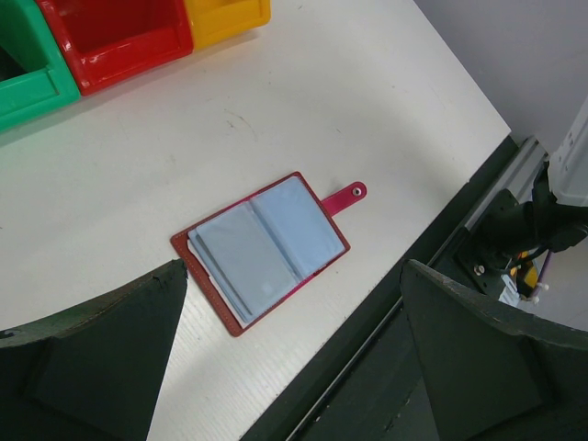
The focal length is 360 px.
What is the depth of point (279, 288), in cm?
33.2
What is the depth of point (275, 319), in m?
0.329
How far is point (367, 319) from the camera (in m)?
0.378
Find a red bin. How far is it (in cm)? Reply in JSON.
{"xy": [153, 31], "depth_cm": 31.8}
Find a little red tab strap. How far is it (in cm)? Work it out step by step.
Location: (342, 199)
Opposite edges: (326, 209), (365, 186)
Span in pixels = sqrt((365 - 326)**2 + (209 - 186)**2) = 45 px
Physical span ~ 5.1 cm
Distance from the camera = focal length * physical span / span in pixels = 360 * 5.1 / 45 = 40.8 cm
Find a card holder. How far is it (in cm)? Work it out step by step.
Location: (254, 252)
Opposite edges: (254, 194), (310, 279)
Span in pixels = sqrt((310 - 254)**2 + (279 - 194)**2) = 102 px
Physical span ~ 9.9 cm
Distance from the camera = focal length * physical span / span in pixels = 360 * 9.9 / 102 = 34.9 cm
